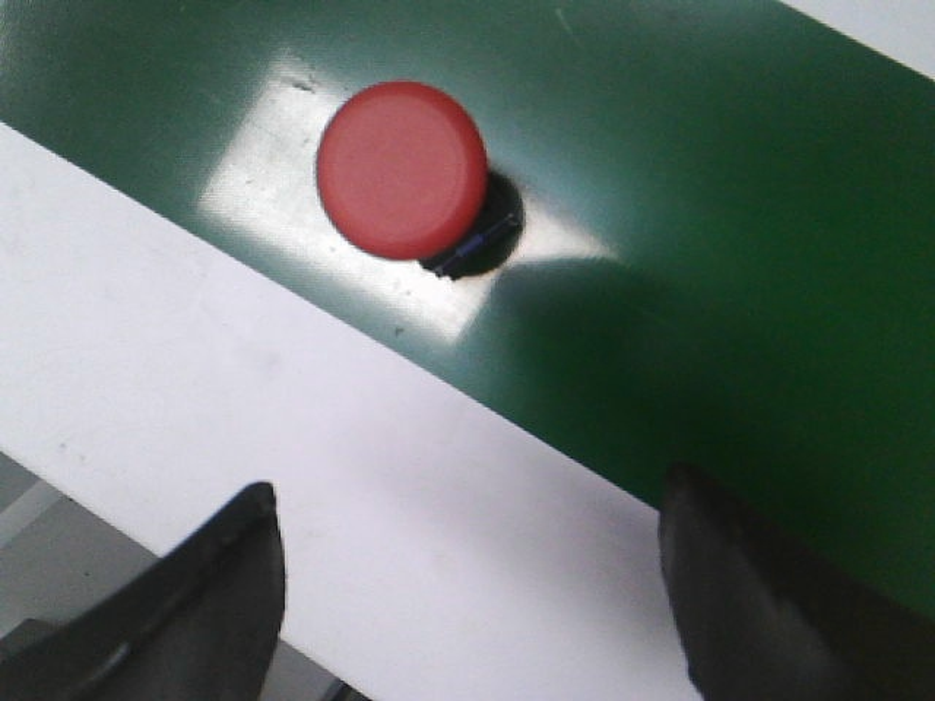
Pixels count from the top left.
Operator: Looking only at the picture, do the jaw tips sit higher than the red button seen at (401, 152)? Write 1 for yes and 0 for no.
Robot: 0
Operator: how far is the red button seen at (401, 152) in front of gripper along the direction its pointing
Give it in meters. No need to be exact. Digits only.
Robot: 0.01
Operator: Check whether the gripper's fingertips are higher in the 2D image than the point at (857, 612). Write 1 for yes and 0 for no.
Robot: 1
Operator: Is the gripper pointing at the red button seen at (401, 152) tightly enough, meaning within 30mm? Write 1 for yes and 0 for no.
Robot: 0
